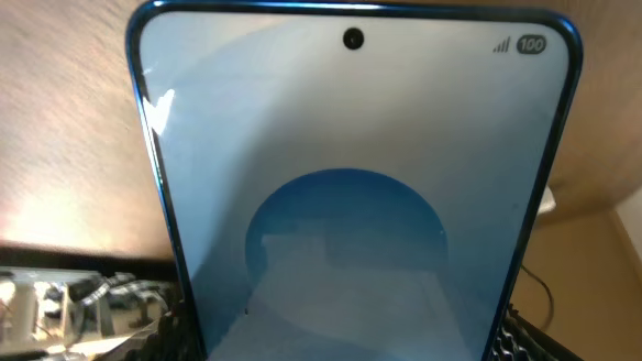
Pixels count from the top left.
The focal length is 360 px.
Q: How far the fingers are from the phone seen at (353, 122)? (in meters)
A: approx. 0.056 metres
